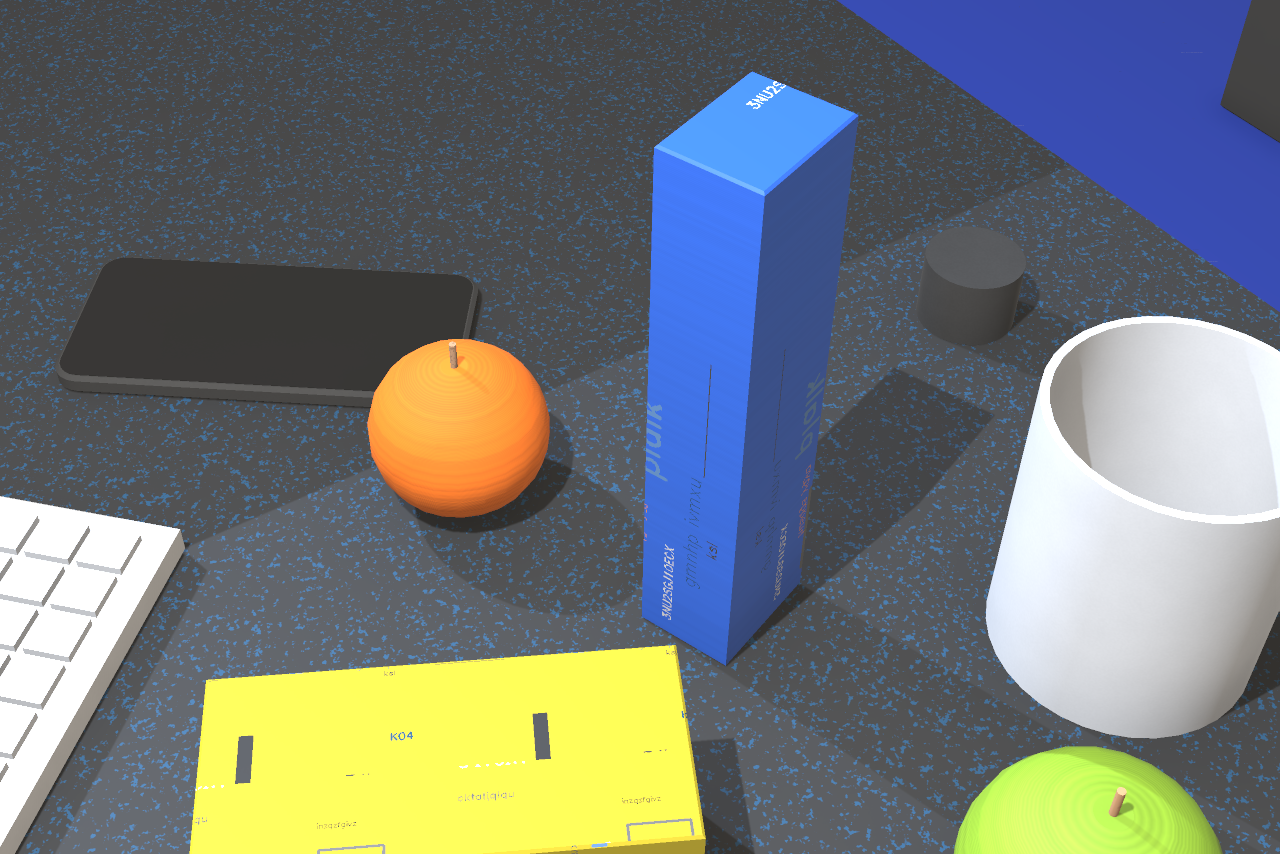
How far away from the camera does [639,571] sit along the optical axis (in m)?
0.591

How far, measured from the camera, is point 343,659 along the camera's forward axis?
0.562m

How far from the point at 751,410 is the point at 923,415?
0.185m

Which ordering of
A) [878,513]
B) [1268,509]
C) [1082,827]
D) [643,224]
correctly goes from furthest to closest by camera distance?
[643,224]
[878,513]
[1268,509]
[1082,827]

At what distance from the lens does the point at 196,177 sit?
75.3 centimetres

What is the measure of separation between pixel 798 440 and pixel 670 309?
75 mm

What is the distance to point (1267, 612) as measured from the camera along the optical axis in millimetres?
515

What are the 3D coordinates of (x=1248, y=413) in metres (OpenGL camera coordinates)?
(0.195, 0.004, -0.543)

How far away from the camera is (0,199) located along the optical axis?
739mm

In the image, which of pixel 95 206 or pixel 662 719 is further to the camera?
pixel 95 206

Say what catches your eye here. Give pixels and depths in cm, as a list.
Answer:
- box [739, 354]: 46.8 cm

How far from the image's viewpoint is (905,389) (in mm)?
661

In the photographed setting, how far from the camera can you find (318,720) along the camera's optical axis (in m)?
0.456

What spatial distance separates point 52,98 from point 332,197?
6.29 inches

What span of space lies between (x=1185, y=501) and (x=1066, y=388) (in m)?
0.076

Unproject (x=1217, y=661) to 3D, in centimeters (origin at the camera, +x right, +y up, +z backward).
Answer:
(17.8, -7.2, -52.0)

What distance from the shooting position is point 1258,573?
492mm

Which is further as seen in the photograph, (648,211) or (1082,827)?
(648,211)
